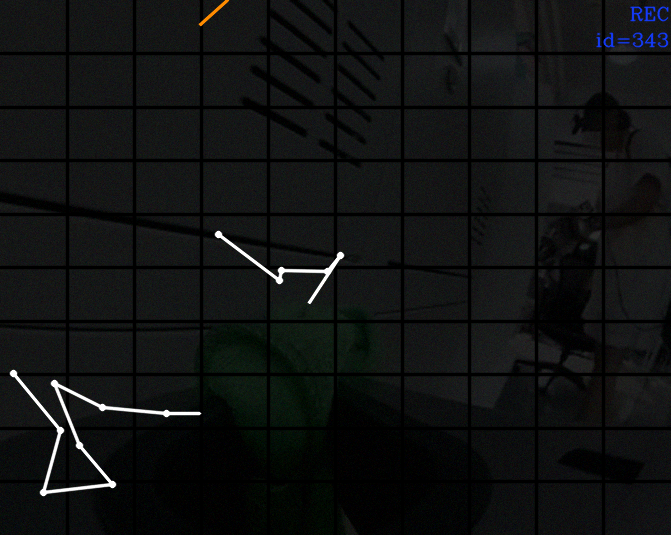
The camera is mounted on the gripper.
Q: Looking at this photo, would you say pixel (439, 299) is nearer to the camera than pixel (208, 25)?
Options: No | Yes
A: No
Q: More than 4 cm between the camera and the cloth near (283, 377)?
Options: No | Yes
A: Yes
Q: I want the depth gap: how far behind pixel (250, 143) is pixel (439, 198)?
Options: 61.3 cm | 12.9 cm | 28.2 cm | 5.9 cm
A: 12.9 cm
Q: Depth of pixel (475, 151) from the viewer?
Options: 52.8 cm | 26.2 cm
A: 26.2 cm
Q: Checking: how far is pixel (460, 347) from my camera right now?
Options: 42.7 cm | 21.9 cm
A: 42.7 cm
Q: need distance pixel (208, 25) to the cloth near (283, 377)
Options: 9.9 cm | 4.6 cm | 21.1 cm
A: 9.9 cm
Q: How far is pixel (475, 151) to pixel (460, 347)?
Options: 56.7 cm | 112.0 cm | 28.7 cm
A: 28.7 cm
